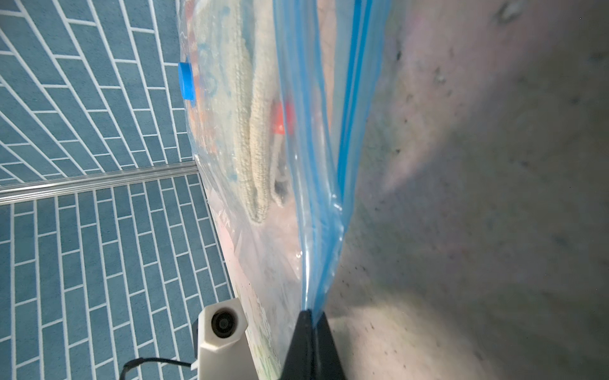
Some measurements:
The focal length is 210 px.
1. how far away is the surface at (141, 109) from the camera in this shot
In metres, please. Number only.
0.524
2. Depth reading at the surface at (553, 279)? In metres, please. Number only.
0.051
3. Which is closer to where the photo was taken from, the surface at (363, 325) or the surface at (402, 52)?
surface at (402, 52)
